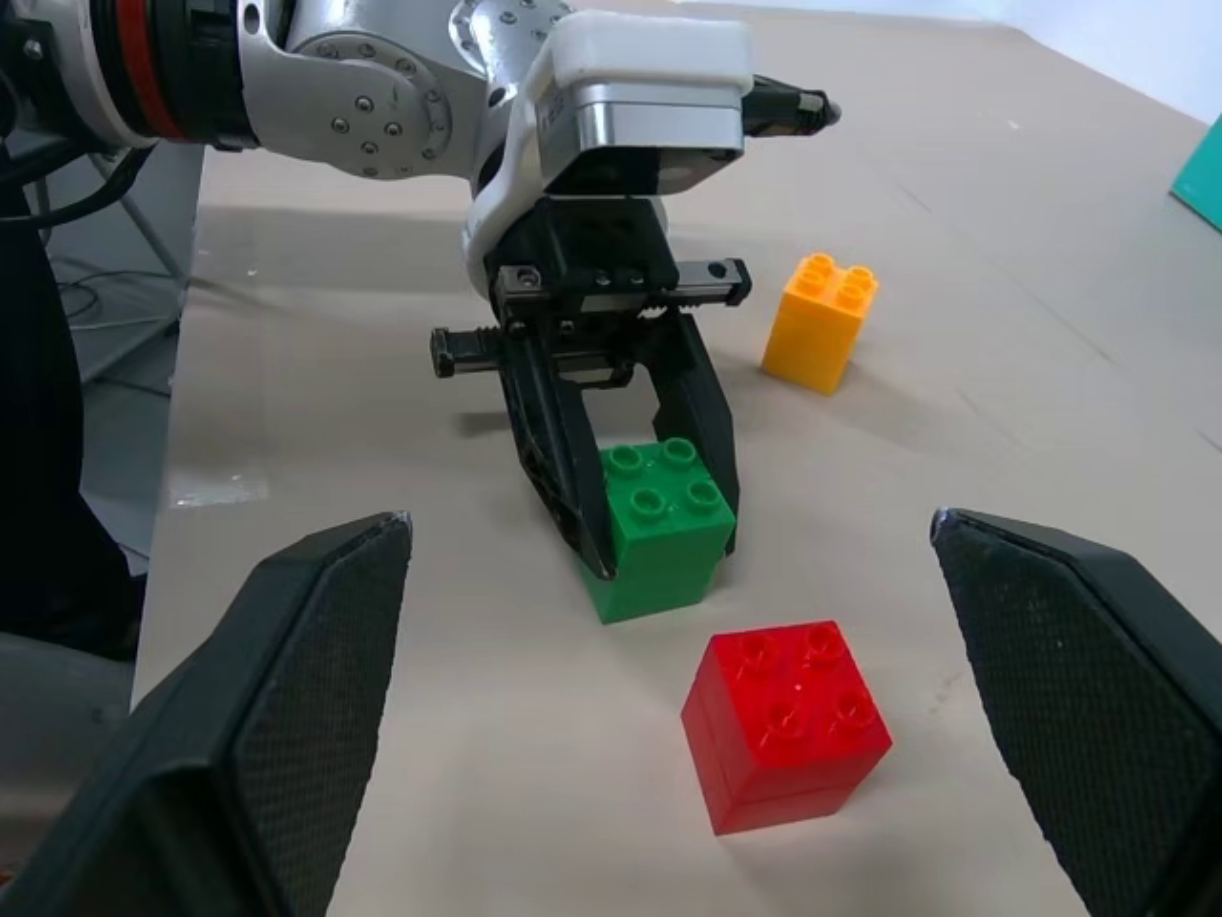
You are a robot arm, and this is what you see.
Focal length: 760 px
Okay, and how long is the yellow cube at (820, 321)? I need it in centimeters. A rough figure will do. About 5 centimeters.
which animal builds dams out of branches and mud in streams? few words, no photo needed The beaver
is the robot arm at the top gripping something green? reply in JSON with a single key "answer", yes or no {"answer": "yes"}
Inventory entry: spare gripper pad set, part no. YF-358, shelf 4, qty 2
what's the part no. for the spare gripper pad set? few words Part no. YF-358
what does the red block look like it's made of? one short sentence It looks like it's made of plastic.
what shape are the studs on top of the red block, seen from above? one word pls Round
Please work out how wide the yellow cube at (820, 321) is. I need it in centimeters. A rough figure will do. About 3 centimeters.
